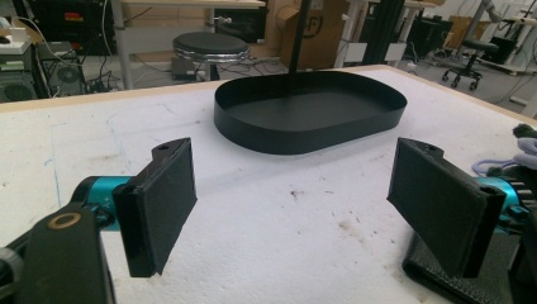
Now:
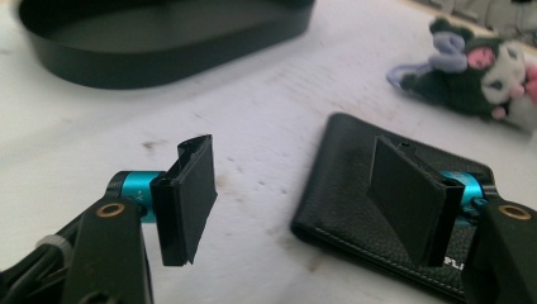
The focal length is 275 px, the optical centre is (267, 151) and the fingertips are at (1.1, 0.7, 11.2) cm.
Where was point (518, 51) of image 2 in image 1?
out of view
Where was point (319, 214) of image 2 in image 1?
[427, 258]
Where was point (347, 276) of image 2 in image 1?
out of view
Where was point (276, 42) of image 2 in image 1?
[375, 132]
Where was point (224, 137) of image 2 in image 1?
[344, 196]
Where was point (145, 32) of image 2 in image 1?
[280, 115]
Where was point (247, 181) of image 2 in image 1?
[364, 229]
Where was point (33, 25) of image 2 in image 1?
[221, 103]
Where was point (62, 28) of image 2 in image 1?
[234, 107]
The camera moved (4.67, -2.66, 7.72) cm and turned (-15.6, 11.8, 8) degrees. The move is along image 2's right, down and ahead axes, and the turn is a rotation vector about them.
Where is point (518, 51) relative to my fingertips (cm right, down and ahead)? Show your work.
Match in image 1: out of view, so can't triangulate
Estimated depth ≈ 23.0 cm
Right of the camera ≈ 21.2 cm
Down from the camera ≈ -8.4 cm
Offset = (right, down, depth) − fingertips = (21.2, -8.4, 23.0) − (1.1, 0.7, 11.2) = (20.1, -9.1, 11.8) cm
Between the fingers? no
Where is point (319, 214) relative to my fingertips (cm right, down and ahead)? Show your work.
Match in image 1: (427, 258)
Lens distortion: small
Corrected for the turn = (427, 258) rotated by (15.6, -11.8, -8) degrees = (359, 157)
Disparity in y = 157 − 214 = -57 px
Pixels from centre = 157 − 151 = 6 px
Depth = (focal length × move down − pixels from centre × move ahead) ÷ disparity = (275 × (-2.66) − 6 × 7.72) ÷ (-57) = (-731.5 − 46.32) ÷ (-57) = -777.82 ÷ (-57) = 13.6 cm
Right of the camera = (x − centre x) × depth ÷ focal length = (319 − 267) × 13.6 ÷ 275 = 2.6 cm
Down from the camera = (y − centre y) × depth ÷ focal length = (214 − 151) × 13.6 ÷ 275 = 3.1 cm
Offset = (right, down, depth) − fingertips = (2.6, 3.1, 13.6) − (1.1, 0.7, 11.2) = (1.5, 2.4, 2.4) cm
Between the fingers? no
